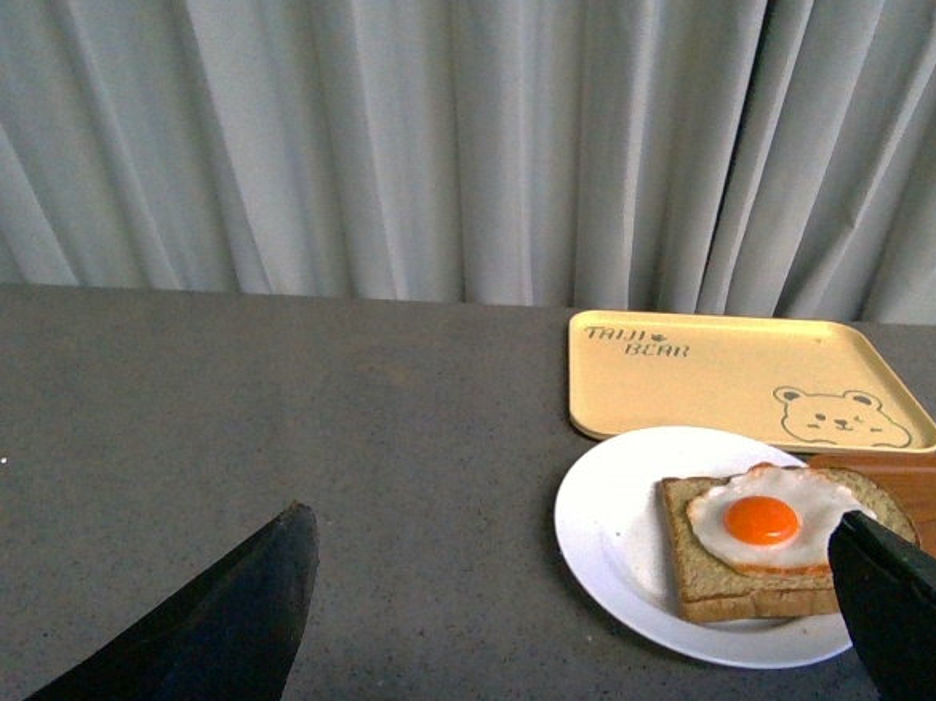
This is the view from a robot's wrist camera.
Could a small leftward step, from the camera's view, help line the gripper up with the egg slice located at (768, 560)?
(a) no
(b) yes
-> a
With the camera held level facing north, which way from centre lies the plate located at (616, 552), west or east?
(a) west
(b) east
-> b
